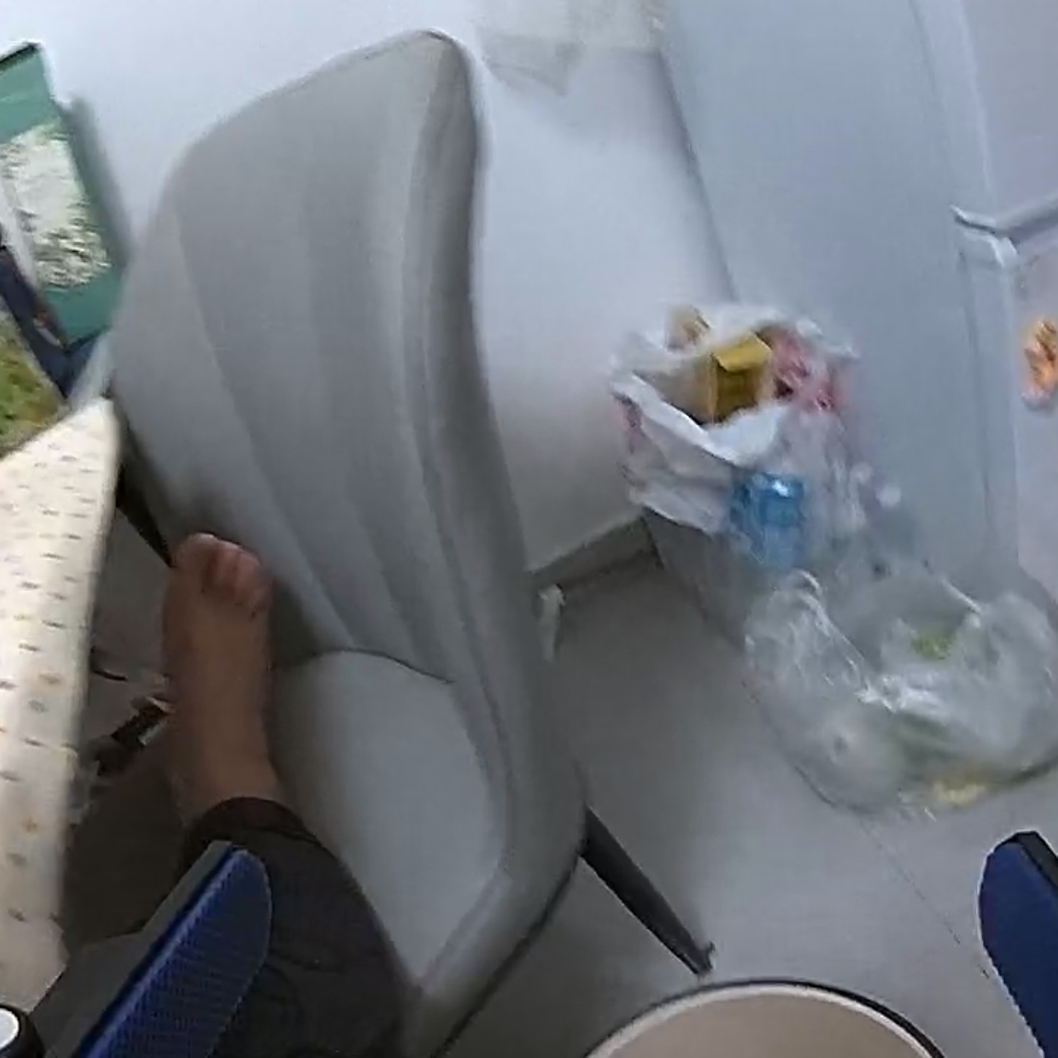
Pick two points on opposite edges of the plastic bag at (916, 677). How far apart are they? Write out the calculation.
Real size: about 27.4 cm
Endpoints: (908, 565), (926, 809)
Size in pixels = sqrt((926 - 908)^2 + (809 - 565)^2) = 245 px
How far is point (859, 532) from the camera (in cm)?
103.3
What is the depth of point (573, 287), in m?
1.17
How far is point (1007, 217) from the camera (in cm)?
70.8
